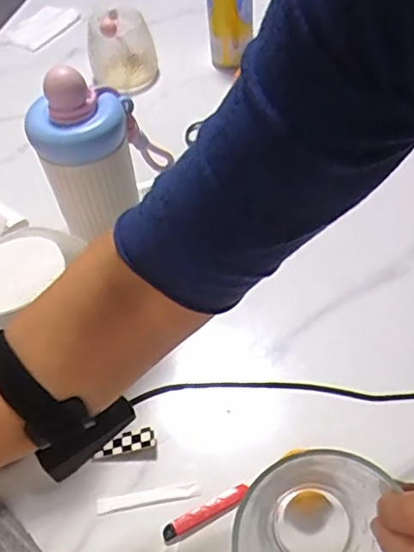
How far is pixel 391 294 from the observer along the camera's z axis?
61.6cm

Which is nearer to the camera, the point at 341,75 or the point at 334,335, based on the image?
the point at 341,75

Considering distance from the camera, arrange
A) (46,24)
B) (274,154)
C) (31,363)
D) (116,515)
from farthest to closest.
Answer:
(46,24)
(116,515)
(31,363)
(274,154)

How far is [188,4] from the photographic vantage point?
1012 mm

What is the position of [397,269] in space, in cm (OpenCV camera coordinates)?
(20.7, -0.7, 62.3)

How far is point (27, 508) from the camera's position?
0.48 m

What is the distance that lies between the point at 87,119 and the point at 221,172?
0.26 meters

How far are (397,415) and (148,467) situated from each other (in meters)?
0.23

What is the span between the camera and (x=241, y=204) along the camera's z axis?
264 millimetres

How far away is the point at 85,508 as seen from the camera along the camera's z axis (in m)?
0.48

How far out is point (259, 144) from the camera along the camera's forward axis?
24.6cm

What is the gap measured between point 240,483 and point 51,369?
0.23 m

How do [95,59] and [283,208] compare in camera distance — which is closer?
[283,208]

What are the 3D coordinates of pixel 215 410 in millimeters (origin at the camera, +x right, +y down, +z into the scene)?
(8, 126, 529)

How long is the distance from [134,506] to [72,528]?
0.174 ft

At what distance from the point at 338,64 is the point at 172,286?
0.465ft

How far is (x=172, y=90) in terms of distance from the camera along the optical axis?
0.90 meters

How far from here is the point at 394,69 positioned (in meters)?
0.21

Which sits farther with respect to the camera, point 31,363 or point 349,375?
point 349,375

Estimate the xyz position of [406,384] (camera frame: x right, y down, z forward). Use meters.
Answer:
(0.210, 0.113, 0.590)

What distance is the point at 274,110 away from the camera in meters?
0.24

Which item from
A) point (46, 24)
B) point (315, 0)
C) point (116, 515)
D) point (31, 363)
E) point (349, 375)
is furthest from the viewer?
point (46, 24)

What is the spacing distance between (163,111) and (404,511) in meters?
0.76
